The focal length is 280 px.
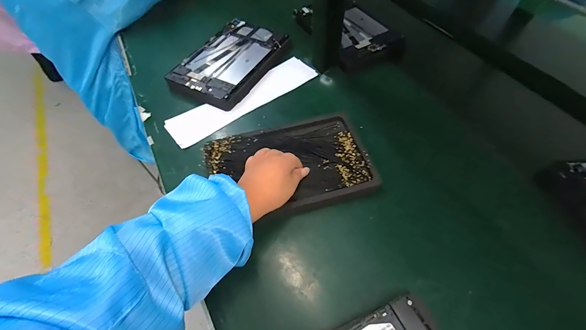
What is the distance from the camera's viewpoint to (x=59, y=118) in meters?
1.635

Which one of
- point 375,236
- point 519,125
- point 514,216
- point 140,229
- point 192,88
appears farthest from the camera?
point 519,125

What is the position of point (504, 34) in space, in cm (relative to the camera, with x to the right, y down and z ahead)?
(66.7, -41.3, 88.3)

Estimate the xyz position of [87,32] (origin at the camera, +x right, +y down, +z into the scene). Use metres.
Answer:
(-0.489, -0.315, 0.666)

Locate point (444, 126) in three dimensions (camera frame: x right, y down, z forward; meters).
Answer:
(0.309, -0.079, 0.570)

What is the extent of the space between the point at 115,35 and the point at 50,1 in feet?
0.419

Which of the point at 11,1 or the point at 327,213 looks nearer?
the point at 327,213

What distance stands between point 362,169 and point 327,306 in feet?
0.656

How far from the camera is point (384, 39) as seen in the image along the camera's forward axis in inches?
23.86

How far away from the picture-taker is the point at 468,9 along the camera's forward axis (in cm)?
85.3

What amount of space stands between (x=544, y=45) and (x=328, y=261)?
1.103 metres

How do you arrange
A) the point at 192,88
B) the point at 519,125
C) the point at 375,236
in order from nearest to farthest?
the point at 375,236
the point at 192,88
the point at 519,125

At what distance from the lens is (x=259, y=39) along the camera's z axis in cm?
61.2

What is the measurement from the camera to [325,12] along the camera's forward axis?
475mm

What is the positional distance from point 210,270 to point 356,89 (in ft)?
1.492

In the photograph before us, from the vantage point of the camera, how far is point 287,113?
51.0cm

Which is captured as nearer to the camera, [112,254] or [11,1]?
[112,254]

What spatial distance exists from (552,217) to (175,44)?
1.172m

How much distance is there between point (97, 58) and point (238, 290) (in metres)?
0.714

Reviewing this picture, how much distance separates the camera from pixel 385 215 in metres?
0.404

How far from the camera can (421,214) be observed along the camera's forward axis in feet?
1.365

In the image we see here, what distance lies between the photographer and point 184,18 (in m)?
0.998
